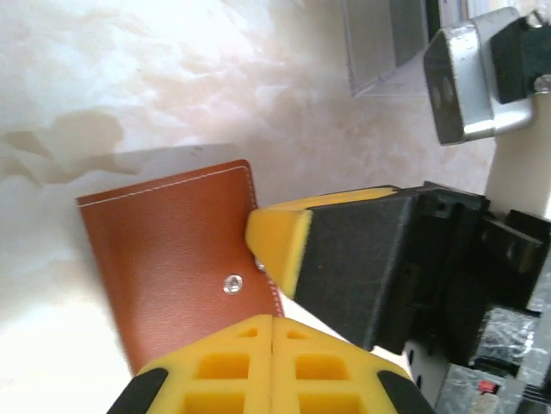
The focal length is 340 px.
Looking through the camera, the surface at 274,379 is about 0.061m away.
Looking through the camera, the surface at 100,294 is about 0.136m away.
Looking through the camera, the surface at 545,134 is about 0.105m away.
Looking through the camera, the surface at 351,297 is about 0.121m away.
Looking through the camera, the surface at 71,61 is about 0.129m away.
